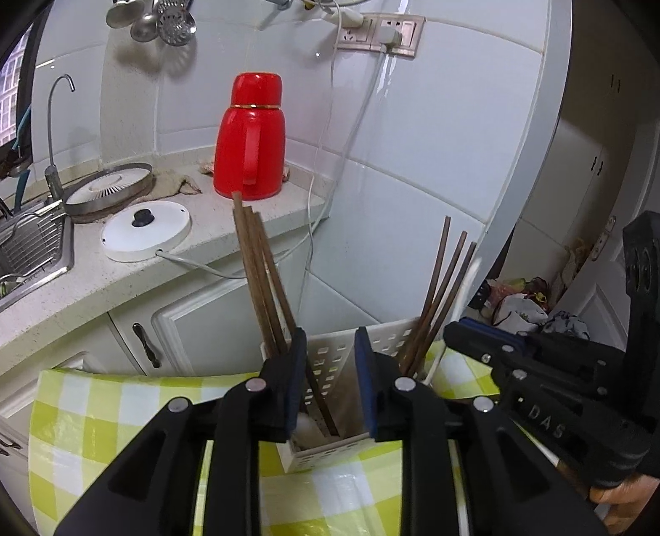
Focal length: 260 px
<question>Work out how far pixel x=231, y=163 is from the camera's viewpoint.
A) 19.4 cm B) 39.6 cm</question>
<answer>B</answer>
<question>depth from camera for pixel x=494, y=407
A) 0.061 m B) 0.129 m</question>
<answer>A</answer>
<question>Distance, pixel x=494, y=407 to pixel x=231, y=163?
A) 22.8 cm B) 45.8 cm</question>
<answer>B</answer>
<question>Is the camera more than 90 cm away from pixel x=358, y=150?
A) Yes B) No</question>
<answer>B</answer>
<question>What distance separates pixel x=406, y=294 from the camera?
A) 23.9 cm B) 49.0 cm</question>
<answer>B</answer>
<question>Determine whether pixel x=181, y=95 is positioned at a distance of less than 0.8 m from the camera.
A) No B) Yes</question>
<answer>B</answer>
